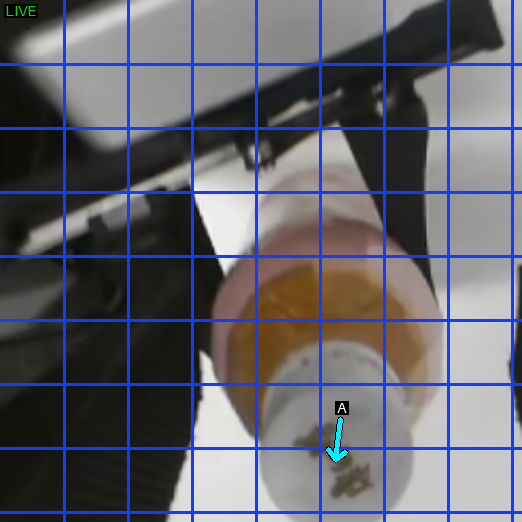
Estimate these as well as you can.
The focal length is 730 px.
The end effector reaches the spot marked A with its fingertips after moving 5 mm left, 34 mm down and 4 mm forward.
